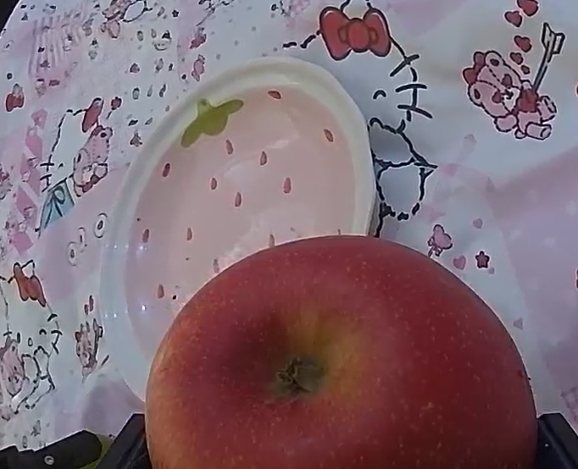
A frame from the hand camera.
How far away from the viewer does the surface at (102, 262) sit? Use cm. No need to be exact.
33 cm.

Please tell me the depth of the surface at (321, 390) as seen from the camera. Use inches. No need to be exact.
3 in.

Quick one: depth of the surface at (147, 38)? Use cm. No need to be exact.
41 cm.

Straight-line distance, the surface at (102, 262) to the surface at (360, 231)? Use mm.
189 mm.

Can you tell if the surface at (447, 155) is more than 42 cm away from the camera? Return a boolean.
False

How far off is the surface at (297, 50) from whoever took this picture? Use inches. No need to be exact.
11 in.

